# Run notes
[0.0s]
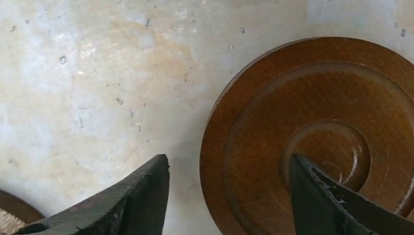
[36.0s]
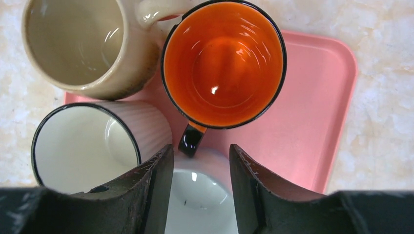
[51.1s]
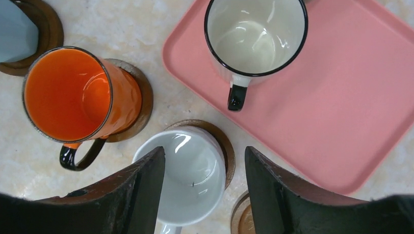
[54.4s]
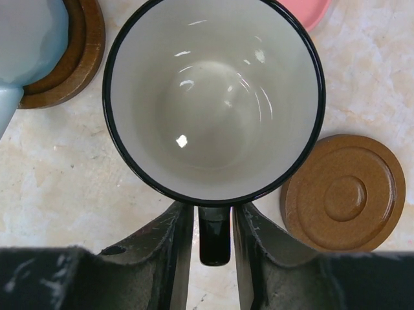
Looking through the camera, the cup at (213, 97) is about 13.9 centimeters away.
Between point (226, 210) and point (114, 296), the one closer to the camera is point (114, 296).
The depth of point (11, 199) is 21.6 centimeters.
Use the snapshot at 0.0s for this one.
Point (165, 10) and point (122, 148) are 6.4 centimeters apart.
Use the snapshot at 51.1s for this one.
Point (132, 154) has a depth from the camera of 29.8 centimeters.
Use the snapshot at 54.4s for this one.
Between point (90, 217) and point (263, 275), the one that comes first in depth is point (263, 275).
